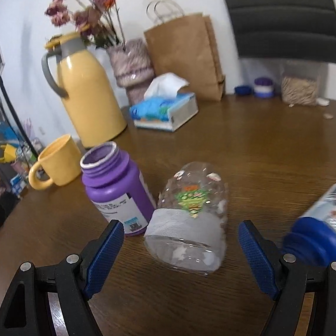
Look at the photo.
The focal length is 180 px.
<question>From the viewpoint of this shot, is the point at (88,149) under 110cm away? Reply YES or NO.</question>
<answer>YES</answer>
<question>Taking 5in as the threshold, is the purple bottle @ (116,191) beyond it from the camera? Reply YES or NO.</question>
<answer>YES</answer>
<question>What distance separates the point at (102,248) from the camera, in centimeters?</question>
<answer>~8.3cm</answer>
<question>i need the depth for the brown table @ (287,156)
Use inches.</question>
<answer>~9.0in</answer>
